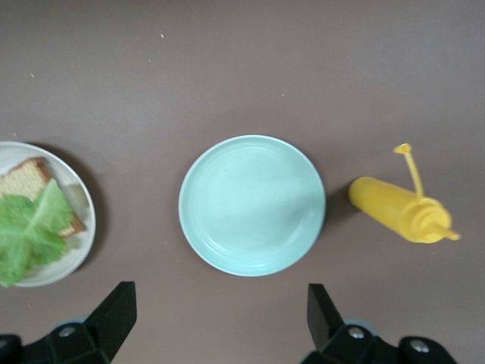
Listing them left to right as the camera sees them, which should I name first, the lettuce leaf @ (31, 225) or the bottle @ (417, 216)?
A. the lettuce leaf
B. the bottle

A. the lettuce leaf

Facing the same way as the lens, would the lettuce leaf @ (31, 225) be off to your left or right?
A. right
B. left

B. left

